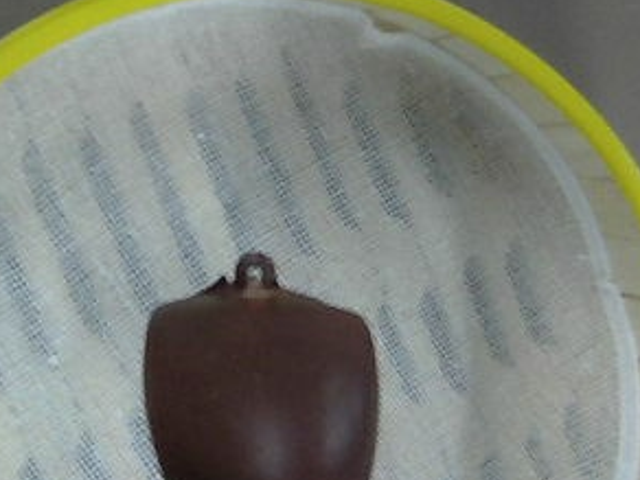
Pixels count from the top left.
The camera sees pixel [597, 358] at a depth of 30 cm.
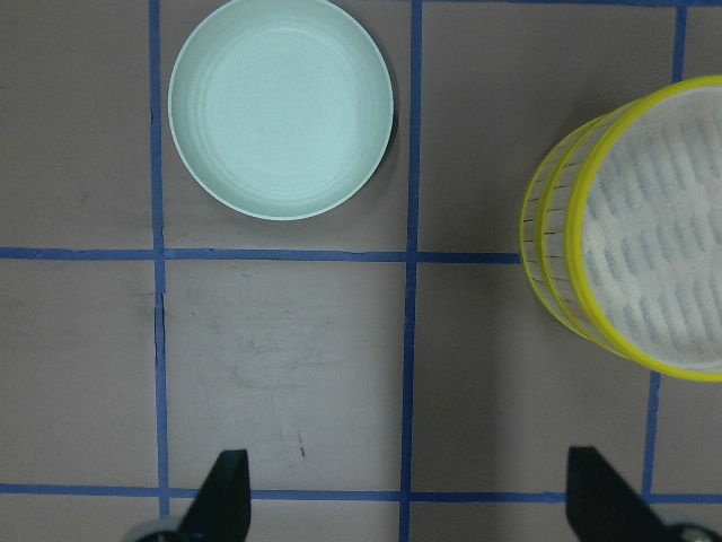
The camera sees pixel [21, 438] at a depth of 52 cm.
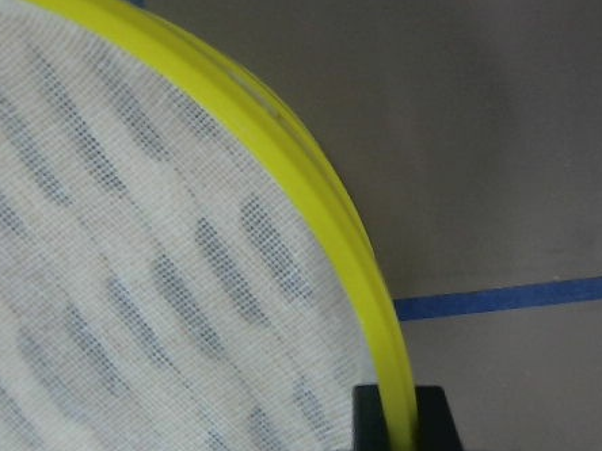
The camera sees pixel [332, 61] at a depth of 24 cm.
